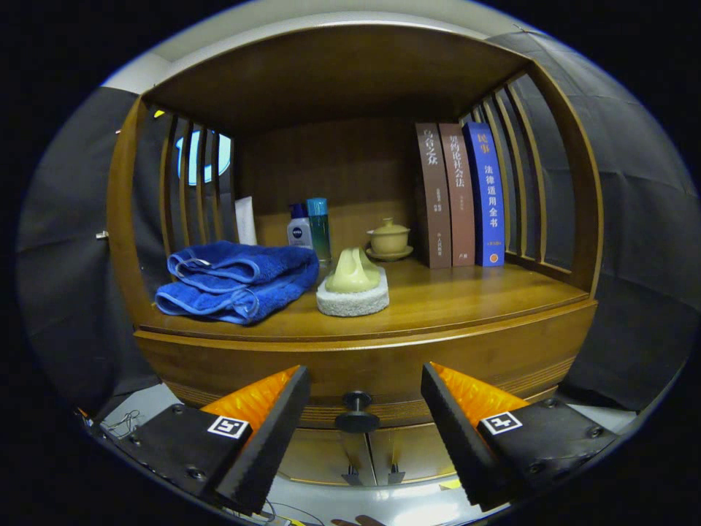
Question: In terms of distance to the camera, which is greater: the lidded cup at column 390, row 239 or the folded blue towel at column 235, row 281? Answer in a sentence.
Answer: Of the lidded cup at column 390, row 239 and the folded blue towel at column 235, row 281, the one farther from the camera is the lidded cup.

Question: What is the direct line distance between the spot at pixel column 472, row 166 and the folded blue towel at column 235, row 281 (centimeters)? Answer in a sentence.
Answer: From the spot at pixel column 472, row 166 to the folded blue towel at column 235, row 281 it is 37.5cm.

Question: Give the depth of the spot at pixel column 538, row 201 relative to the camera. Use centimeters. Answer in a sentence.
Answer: Seen from the camera, the spot at pixel column 538, row 201 lies at a depth of 24.3cm.

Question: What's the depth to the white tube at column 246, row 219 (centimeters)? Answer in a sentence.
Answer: In camera coordinates, the white tube at column 246, row 219 has a depth of 43.9cm.

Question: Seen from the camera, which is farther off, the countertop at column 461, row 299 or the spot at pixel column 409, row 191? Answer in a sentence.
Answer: Between the spot at pixel column 409, row 191 and the countertop at column 461, row 299, the one that lies farther from the camera is the spot at pixel column 409, row 191.

